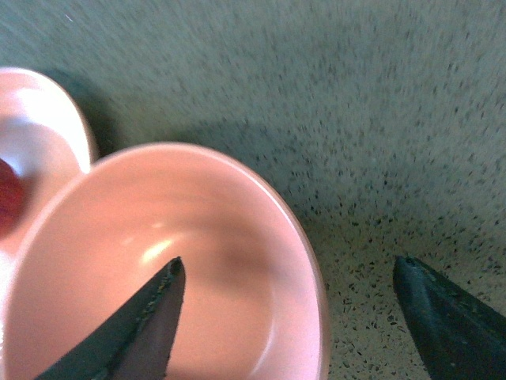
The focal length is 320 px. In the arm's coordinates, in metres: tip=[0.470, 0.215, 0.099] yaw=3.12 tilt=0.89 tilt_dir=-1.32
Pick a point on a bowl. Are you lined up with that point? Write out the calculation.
Bowl: at (155, 203)
Going straight down, the gripper lands at: (309, 277)
Offset right in the picture ≈ -0.077 m
Offset up in the picture ≈ 0.037 m
Picture right, in the arm's axes = (cos(yaw), sin(yaw)) = (cos(3.12), sin(3.12)) = (-1.000, 0.022)
Picture up, in the arm's axes = (-sin(yaw), cos(yaw)) = (-0.022, -1.000)
Move = offset right · picture right + offset up · picture up = -0.077 · (-1.000, 0.022) + 0.037 · (-0.022, -1.000) = (0.076, -0.039) m
Target = tip + move = (0.470, 0.215) + (0.076, -0.039) = (0.546, 0.176) m
Length of the move = √(0.076² + (-0.039)²) = 0.085 m
Lined up (within 0.02 m)? 0.085 ≥ 0.02, so no
